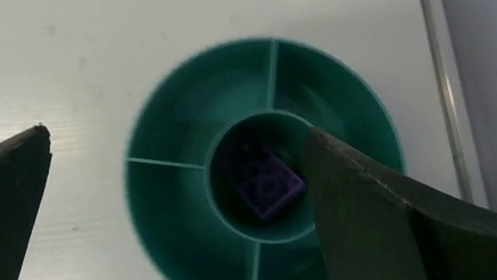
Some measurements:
Input: How far off are the gripper fingertips from the purple lego?
Output: ~0.121 metres
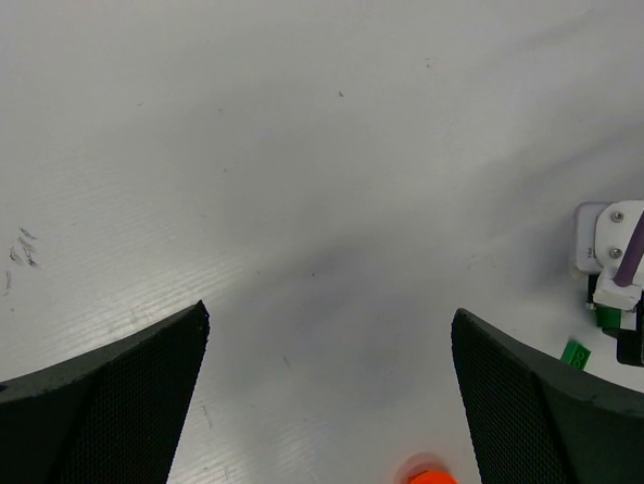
Input: How far off are the gripper fingertips from the green lego seen at x=576, y=354?
Output: ~0.293 metres
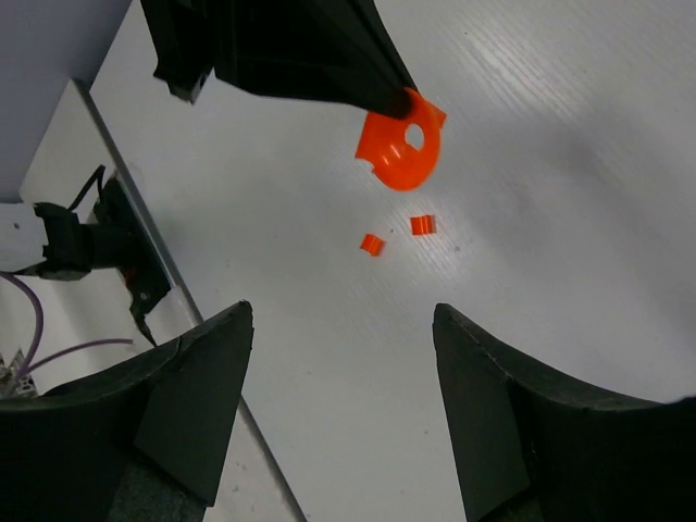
Input: How far off are the gripper fingertips from the small orange-red plastic brick seen at x=373, y=245?
Output: ~0.248 metres
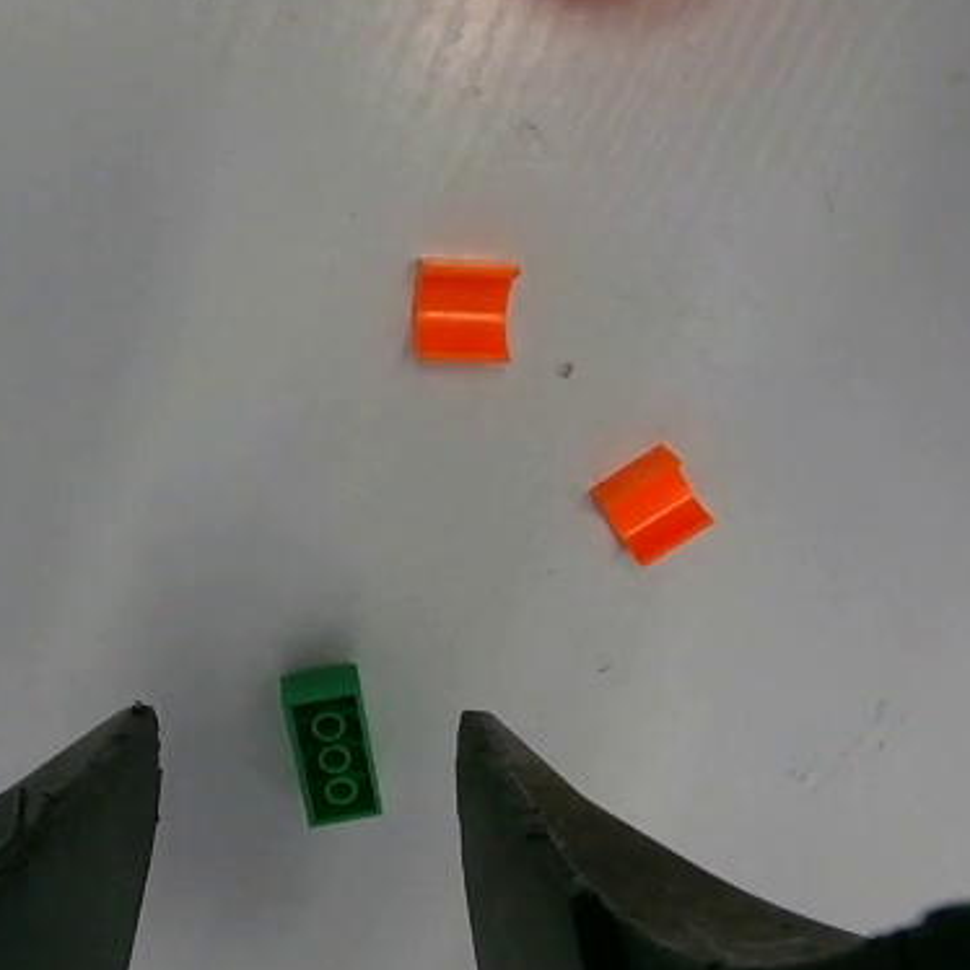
Input: How far off are the gripper fingertips from the small dark green lego?
Output: ~0.056 metres
